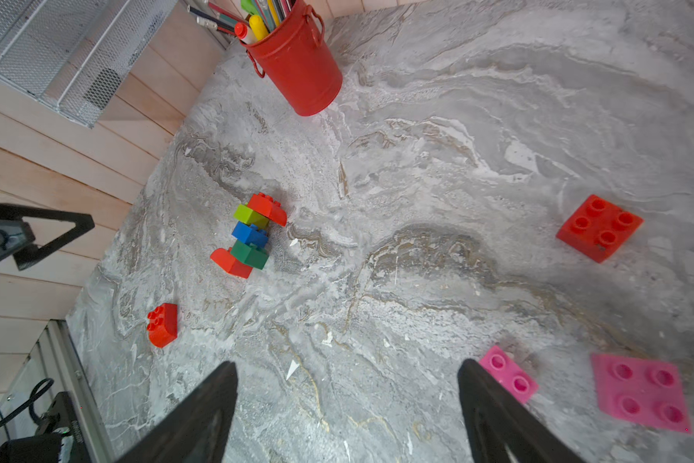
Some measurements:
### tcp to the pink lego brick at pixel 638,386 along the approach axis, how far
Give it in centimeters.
3.4 cm

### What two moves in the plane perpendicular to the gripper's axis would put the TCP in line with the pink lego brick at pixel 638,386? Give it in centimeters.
right by 16.6 cm; down by 5.5 cm

